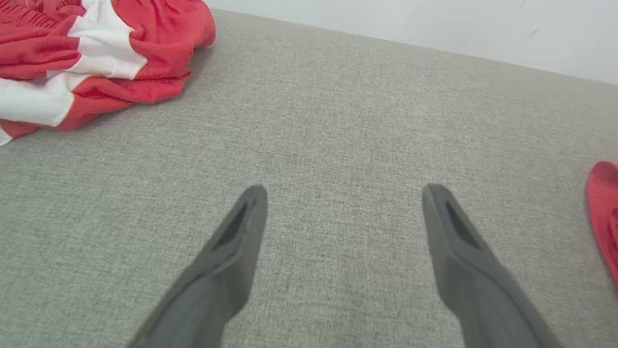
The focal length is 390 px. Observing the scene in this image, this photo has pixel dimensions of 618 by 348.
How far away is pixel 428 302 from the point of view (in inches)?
6.59

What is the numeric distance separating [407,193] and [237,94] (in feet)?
0.451

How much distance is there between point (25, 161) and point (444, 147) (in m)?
0.240

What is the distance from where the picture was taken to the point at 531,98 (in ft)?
1.068

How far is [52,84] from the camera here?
22.2 cm

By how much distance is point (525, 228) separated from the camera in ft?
0.657

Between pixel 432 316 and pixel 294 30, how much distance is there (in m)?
0.318

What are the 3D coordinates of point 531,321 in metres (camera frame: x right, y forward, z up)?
(0.038, 0.062, -0.025)

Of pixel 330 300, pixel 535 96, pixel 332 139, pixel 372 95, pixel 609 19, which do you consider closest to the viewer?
pixel 330 300

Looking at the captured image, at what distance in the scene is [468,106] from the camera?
0.293 m

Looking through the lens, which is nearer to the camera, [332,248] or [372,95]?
[332,248]

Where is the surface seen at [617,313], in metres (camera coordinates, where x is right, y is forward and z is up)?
(0.148, 0.168, -0.067)

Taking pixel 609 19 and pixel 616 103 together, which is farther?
pixel 609 19

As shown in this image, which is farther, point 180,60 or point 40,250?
point 180,60

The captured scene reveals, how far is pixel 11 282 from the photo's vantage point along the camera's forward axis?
0.165 m

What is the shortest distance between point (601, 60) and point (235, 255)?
68.9cm

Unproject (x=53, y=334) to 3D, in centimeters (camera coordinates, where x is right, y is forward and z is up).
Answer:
(-9.8, 15.1, -6.2)

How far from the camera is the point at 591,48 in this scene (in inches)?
21.55

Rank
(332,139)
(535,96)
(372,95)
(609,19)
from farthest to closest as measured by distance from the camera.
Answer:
(609,19), (535,96), (372,95), (332,139)

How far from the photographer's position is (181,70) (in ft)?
0.851

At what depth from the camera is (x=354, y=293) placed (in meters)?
0.169

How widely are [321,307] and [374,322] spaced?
0.023 metres

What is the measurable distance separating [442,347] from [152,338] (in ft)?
0.421
